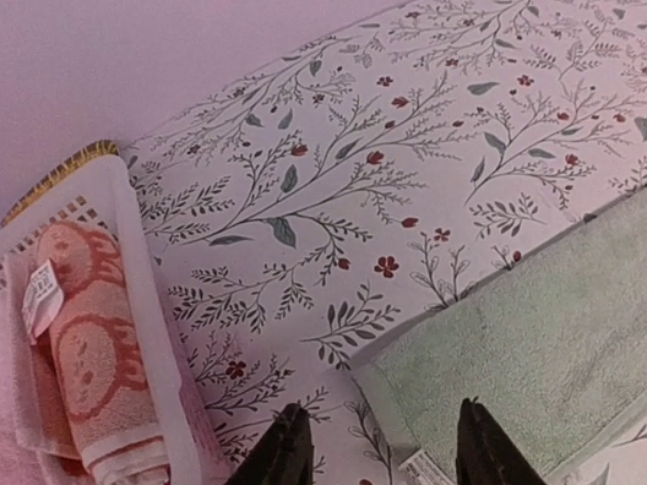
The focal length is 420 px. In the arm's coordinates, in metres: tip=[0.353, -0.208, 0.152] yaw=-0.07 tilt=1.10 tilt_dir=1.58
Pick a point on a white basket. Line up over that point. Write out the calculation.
White basket: at (97, 195)
Where the gripper would land: (425, 456)
Offset right in the image ≈ -0.227 m
Offset up in the image ≈ 0.150 m
Image right, in the arm's axes = (cos(yaw), sin(yaw)) = (cos(-0.07), sin(-0.07)) = (0.998, -0.070)
Image up, in the arm's axes = (-sin(yaw), cos(yaw)) = (0.070, 0.998)
Move = offset right × image right + offset up × image up = -0.227 × (0.998, -0.070) + 0.150 × (0.070, 0.998) = (-0.216, 0.166) m
Goal = tip + move = (0.353, -0.208) + (-0.216, 0.166) = (0.137, -0.042) m
Length of the move = √((-0.216)² + 0.166²) = 0.272 m
Lined up before moving (within 0.02 m)? 0.272 ≥ 0.02, so no
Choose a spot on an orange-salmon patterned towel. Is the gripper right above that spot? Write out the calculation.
Orange-salmon patterned towel: at (110, 413)
Where the gripper would land: (425, 456)
Offset right in the image ≈ -0.115 m
Offset up in the image ≈ -0.003 m
Image right, in the arm's axes = (cos(yaw), sin(yaw)) = (cos(-0.07), sin(-0.07)) = (0.998, -0.070)
Image up, in the arm's axes = (-sin(yaw), cos(yaw)) = (0.070, 0.998)
Move = offset right × image right + offset up × image up = -0.115 × (0.998, -0.070) + (-0.003) × (0.070, 0.998) = (-0.115, 0.005) m
Goal = tip + move = (0.353, -0.208) + (-0.115, 0.005) = (0.238, -0.203) m
Length of the move = √((-0.115)² + 0.005²) = 0.115 m
Lined up (within 0.02 m)? 0.115 ≥ 0.02, so no
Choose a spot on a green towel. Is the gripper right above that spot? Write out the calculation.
Green towel: at (581, 338)
Where the gripper would land: (425, 456)
Offset right in the image ≈ 0.101 m
Offset up in the image ≈ 0.062 m
Image right, in the arm's axes = (cos(yaw), sin(yaw)) = (cos(-0.07), sin(-0.07)) = (0.998, -0.070)
Image up, in the arm's axes = (-sin(yaw), cos(yaw)) = (0.070, 0.998)
Move = offset right × image right + offset up × image up = 0.101 × (0.998, -0.070) + 0.062 × (0.070, 0.998) = (0.105, 0.055) m
Goal = tip + move = (0.353, -0.208) + (0.105, 0.055) = (0.458, -0.153) m
Length of the move = √(0.105² + 0.055²) = 0.119 m
Lined up (within 0.02 m)? 0.119 ≥ 0.02, so no
